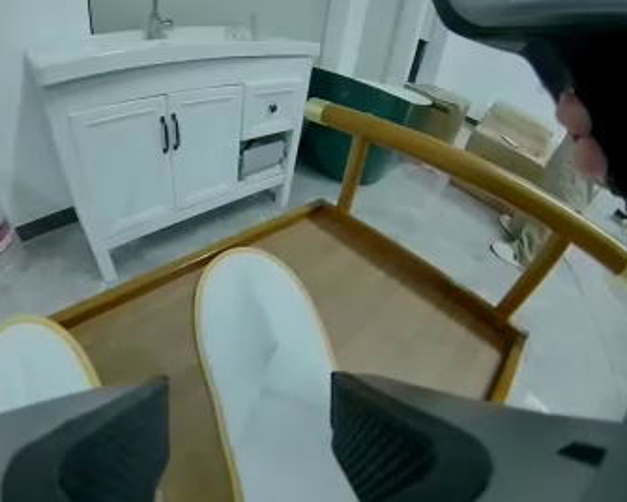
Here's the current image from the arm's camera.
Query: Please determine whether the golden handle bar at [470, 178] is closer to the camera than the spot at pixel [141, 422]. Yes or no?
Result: No.
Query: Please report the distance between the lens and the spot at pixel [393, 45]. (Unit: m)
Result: ~2.385 m.
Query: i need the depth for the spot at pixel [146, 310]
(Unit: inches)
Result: ~8.4 in.
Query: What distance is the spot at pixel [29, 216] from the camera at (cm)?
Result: ~83.4 cm.
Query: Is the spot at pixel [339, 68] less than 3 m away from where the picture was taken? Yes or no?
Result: Yes.
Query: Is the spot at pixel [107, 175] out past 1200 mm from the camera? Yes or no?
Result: No.
